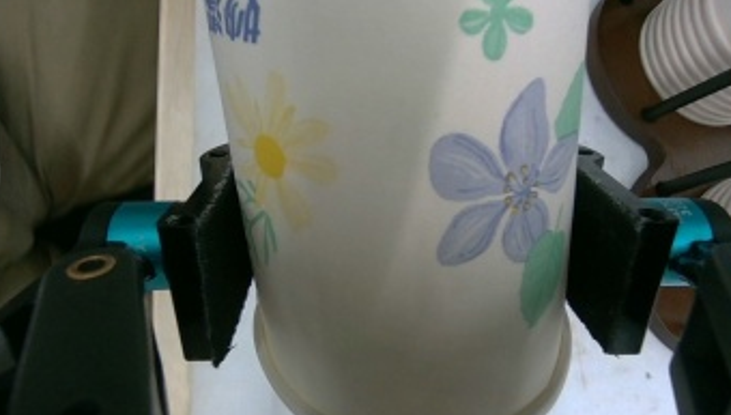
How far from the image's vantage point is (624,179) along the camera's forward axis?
0.231 metres

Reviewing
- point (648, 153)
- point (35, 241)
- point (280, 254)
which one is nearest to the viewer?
point (280, 254)

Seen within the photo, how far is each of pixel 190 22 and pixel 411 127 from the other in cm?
18.2

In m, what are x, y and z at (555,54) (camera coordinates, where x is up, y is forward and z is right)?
(0.021, 0.064, 0.026)

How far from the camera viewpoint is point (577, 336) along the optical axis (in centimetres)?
21.2

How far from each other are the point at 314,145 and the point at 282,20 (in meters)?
0.017

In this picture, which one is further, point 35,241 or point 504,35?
point 35,241

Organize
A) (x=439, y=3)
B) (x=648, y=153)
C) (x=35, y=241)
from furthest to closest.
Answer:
(x=35, y=241)
(x=648, y=153)
(x=439, y=3)

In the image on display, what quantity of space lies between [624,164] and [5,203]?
35.1 cm

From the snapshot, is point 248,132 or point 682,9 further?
point 682,9

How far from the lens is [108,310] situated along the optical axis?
0.060m

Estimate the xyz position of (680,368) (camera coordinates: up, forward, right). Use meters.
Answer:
(-0.025, 0.073, 0.049)

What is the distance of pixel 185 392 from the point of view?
0.580 feet

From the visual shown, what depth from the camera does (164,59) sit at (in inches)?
7.90

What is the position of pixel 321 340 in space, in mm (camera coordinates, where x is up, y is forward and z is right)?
(-22, 78, -7)

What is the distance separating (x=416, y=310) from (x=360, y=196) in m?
0.020

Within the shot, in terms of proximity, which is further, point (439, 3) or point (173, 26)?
point (173, 26)

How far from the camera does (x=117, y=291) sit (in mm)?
63

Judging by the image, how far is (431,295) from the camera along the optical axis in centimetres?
7.0

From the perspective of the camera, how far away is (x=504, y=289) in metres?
0.073

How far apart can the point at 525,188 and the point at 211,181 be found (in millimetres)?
56

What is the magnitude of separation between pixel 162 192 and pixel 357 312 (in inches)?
5.70

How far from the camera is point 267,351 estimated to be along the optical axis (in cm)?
9.4
